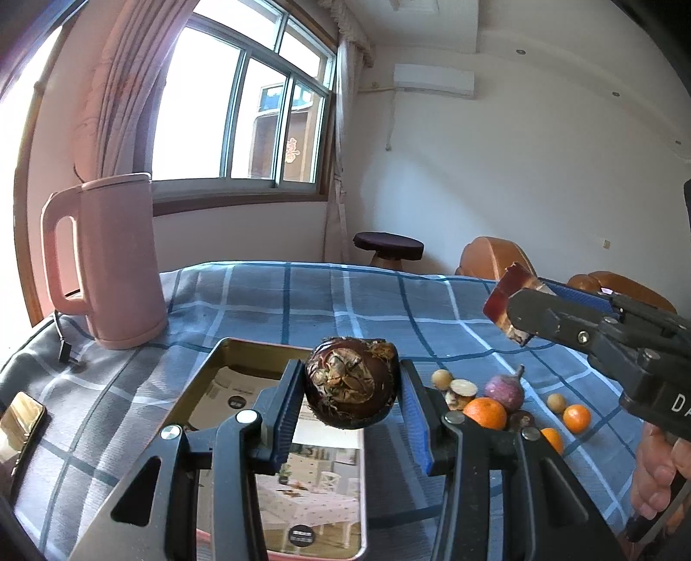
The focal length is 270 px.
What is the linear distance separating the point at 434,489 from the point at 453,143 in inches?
107.05

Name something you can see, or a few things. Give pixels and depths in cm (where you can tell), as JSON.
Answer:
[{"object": "purple fruit", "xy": [505, 388], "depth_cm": 23.7}, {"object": "shiny metal tray", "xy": [224, 358], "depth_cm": 26.5}, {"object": "dark brown water chestnut", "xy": [350, 381]}, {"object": "stool", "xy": [389, 248], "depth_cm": 214.4}, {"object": "pink kettle", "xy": [108, 263]}, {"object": "phone", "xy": [20, 425]}]

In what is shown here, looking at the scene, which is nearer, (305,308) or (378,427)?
(378,427)

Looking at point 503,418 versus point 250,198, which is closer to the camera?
point 503,418

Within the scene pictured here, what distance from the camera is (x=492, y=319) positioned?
121 mm

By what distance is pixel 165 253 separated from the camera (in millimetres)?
993

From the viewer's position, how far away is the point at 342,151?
7.273 feet

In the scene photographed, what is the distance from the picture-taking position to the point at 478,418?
21.1 centimetres

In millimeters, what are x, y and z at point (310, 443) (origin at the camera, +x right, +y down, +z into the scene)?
(-33, 127, 206)

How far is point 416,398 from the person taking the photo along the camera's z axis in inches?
3.46

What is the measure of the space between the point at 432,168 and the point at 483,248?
119.6 centimetres

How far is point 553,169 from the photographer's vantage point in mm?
1782

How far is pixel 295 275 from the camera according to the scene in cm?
45.9

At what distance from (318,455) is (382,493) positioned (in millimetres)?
63

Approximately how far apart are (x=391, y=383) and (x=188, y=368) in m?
0.263

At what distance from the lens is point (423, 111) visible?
2.085 m

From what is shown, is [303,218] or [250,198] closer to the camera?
[250,198]

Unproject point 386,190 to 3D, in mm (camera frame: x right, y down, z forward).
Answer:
(394, -1082, 2521)
